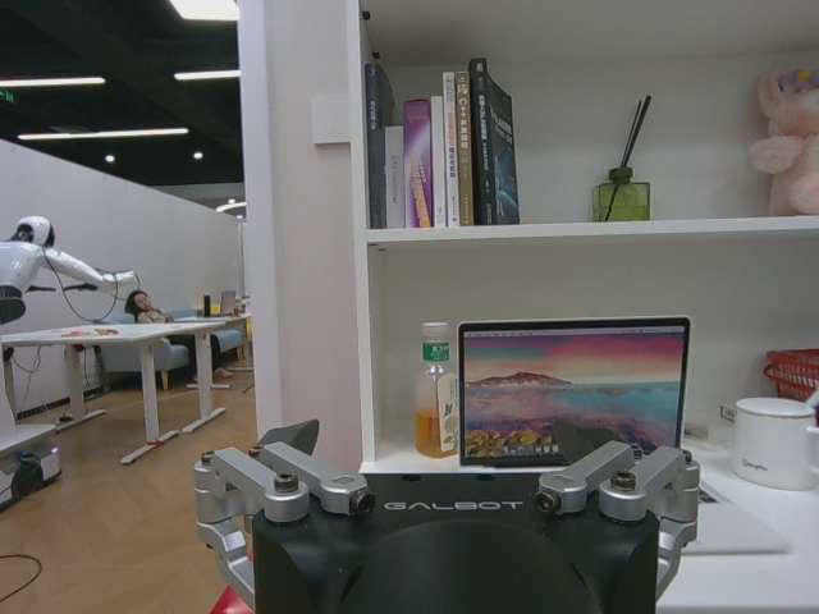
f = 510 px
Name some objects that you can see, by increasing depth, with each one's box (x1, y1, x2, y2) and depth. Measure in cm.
1. white table: [658, 441, 819, 614], 43.1 cm
2. white mug: [732, 398, 819, 490], 61.2 cm
3. silver laptop: [458, 317, 788, 555], 66.2 cm
4. book: [456, 72, 475, 225], 74.7 cm
5. book: [443, 72, 461, 226], 76.8 cm
6. book: [470, 59, 520, 224], 77.0 cm
7. book: [403, 98, 434, 228], 77.3 cm
8. book: [365, 63, 394, 228], 77.3 cm
9. book: [430, 96, 447, 228], 77.4 cm
10. book: [384, 125, 406, 228], 79.0 cm
11. red plastic basket: [764, 349, 819, 400], 84.5 cm
12. pink plush toy: [750, 70, 819, 215], 84.8 cm
13. green glass reed diffuser: [592, 95, 651, 221], 90.2 cm
14. white table: [0, 321, 225, 464], 298.1 cm
15. white table: [175, 312, 253, 389], 467.9 cm
16. blue sofa: [101, 310, 244, 389], 489.1 cm
17. silver laptop: [220, 290, 237, 316], 511.5 cm

